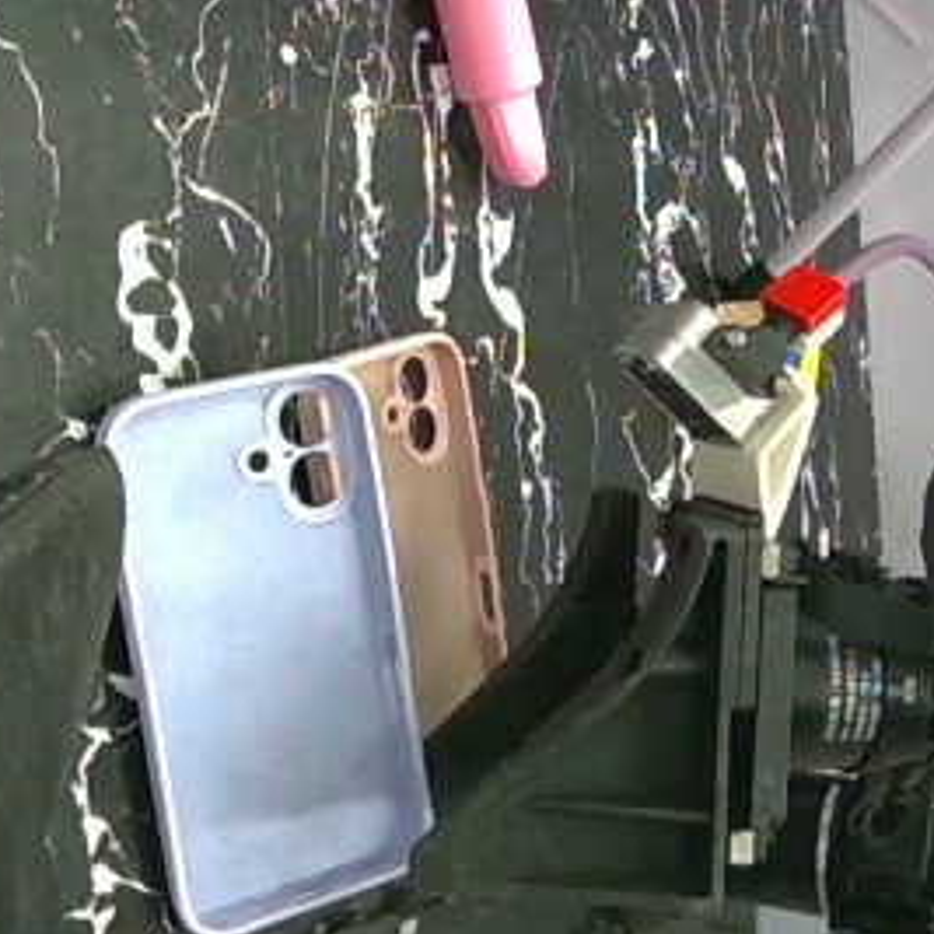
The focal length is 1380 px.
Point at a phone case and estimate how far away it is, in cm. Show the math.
Pixel: (257, 564)
Edges: (230, 384), (306, 910)
Span in the image = √((306 - 230)² + (910 - 384)²) = 531 px
True span ≈ 15.2 cm
Depth = focal length · true span / span in the image = 1380 · 15.2 / 531 = 39.5 cm
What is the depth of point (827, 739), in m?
0.37
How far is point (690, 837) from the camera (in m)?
0.35
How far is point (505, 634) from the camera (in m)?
0.51
